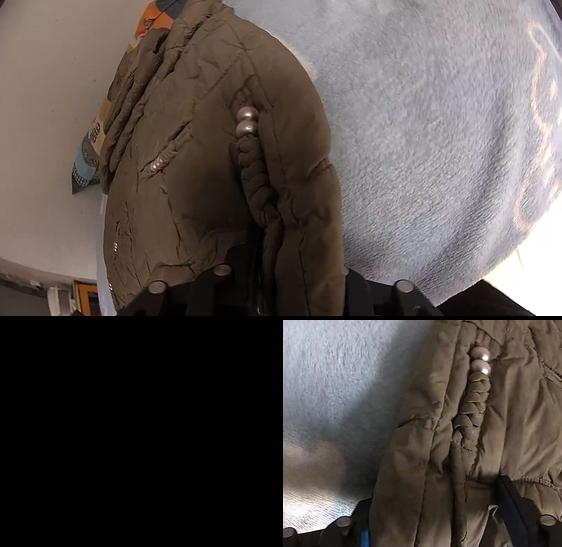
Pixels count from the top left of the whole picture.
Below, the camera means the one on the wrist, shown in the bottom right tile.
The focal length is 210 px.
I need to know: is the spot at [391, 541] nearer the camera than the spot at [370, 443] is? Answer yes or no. yes
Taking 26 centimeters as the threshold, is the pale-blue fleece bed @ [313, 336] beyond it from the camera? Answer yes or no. no
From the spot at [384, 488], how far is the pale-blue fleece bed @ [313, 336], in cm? 10.6 centimeters
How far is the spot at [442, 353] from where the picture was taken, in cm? 10.8 centimeters
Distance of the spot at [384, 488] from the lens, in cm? 8.5 centimeters
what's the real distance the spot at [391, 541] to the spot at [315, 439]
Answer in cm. 6.5 centimeters
